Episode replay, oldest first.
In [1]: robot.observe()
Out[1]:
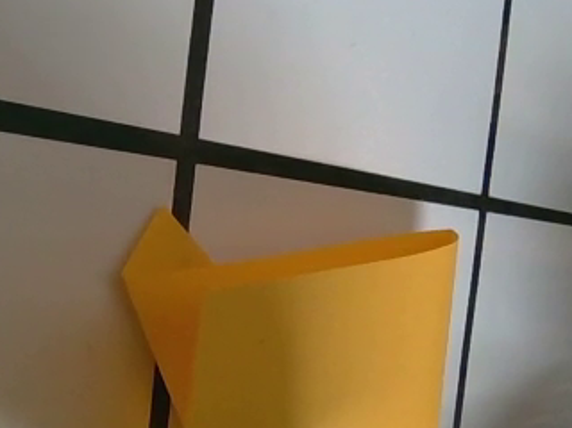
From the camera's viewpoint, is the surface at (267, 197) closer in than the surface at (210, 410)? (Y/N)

N

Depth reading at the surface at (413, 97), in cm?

Roughly 15.8 centimeters from the viewpoint.

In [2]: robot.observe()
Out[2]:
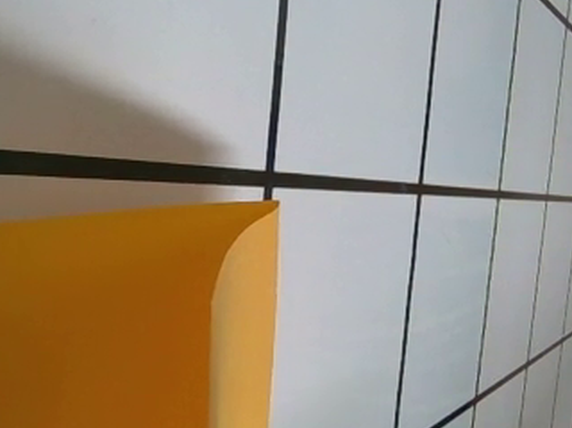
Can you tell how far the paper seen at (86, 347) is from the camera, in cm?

Somewhere near 10.0 centimeters.

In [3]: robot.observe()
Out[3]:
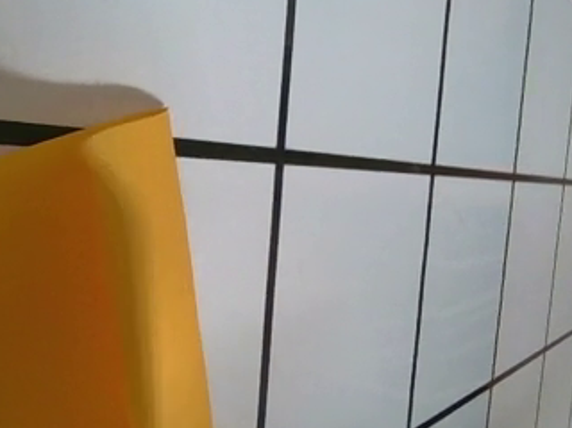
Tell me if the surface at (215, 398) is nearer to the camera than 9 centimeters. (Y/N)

N

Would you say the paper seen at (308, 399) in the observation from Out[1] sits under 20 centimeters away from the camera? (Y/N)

Y

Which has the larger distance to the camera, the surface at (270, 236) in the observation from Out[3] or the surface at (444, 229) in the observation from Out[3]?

The surface at (444, 229) in the observation from Out[3] is the farther one.

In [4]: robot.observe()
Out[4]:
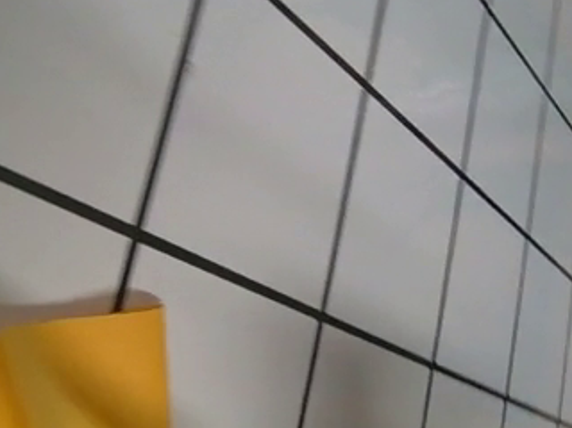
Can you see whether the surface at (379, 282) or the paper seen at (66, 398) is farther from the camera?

The farther one is the surface at (379, 282).

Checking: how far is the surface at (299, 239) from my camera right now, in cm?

Somewhere near 26.7 centimeters.

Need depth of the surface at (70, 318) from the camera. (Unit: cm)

Depth: 18.3 centimeters.

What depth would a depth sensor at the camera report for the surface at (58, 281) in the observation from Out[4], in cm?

Its depth is about 18.1 centimeters.

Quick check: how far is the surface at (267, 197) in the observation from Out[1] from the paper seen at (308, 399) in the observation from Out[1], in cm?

They're about 3.6 centimeters apart.

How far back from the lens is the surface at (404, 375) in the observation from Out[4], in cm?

That's 33.0 centimeters.

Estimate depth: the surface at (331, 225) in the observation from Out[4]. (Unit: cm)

The camera is 28.3 centimeters from the surface at (331, 225) in the observation from Out[4].

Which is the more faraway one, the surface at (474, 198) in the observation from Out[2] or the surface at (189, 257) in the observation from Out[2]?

The surface at (474, 198) in the observation from Out[2] is more distant.

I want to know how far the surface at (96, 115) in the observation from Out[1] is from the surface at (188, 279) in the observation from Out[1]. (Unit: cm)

Around 2.7 centimeters, point to point.

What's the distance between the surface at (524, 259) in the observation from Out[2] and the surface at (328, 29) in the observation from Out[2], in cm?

I'd say 25.2 centimeters.

